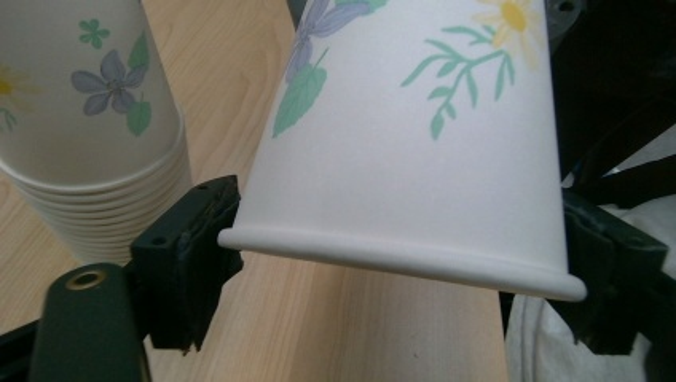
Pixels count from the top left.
which one is more distant the surface at (201, 51) or the surface at (341, 298) surface at (201, 51)
Please verify whether the lens is less than 6 inches from the surface at (238, 105). no
Please tell me the depth of the surface at (0, 252) as seen from the camera. Answer in inches. 7.9
depth check: the surface at (314, 331) vs the surface at (334, 112), which is farther surface at (314, 331)
The surface at (520, 156) — depth? Answer in inches. 2.4
How distant is the surface at (0, 252) from the surface at (334, 112)? Answer in inches. 9.5
